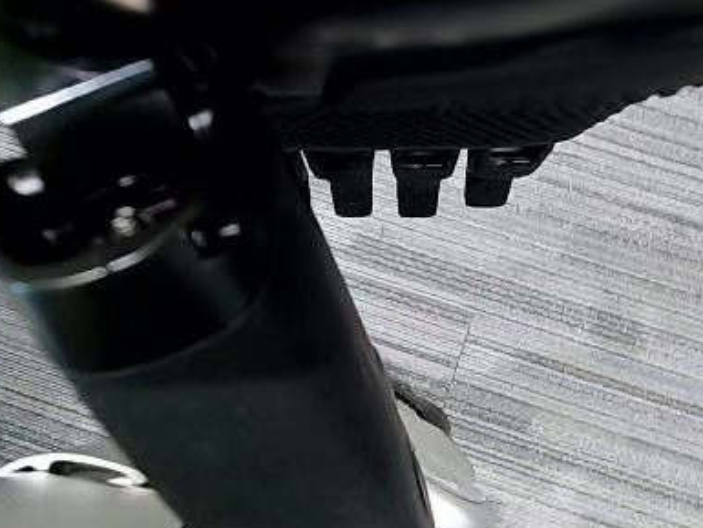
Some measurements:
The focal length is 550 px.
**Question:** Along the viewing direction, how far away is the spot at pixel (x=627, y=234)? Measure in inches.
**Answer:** 23.8

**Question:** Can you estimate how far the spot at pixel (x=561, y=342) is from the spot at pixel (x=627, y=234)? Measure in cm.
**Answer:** 14.1

